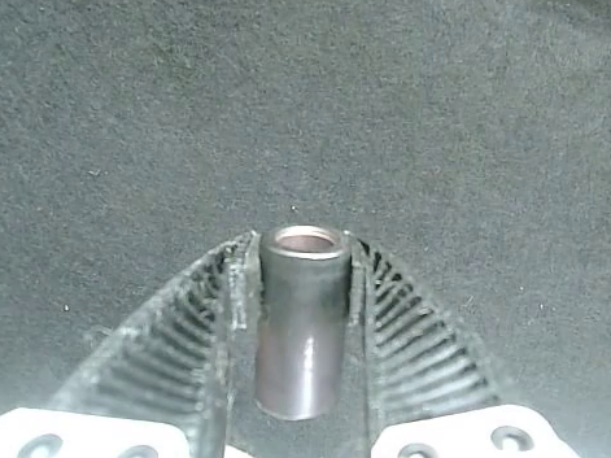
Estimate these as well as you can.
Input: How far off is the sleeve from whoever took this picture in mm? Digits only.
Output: 121
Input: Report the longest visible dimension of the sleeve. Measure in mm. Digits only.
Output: 41
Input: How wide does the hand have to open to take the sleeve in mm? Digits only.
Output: 18
